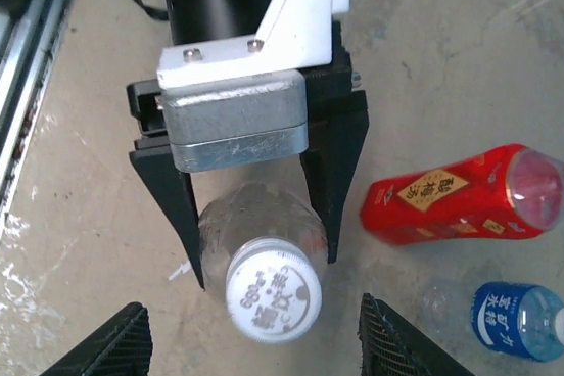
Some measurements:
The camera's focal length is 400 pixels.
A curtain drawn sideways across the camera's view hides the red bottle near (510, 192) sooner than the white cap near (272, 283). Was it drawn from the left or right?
Right
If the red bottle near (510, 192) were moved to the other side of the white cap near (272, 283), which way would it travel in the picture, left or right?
Left
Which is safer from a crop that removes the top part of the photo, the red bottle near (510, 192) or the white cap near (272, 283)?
The white cap
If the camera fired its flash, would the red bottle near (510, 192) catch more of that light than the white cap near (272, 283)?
No
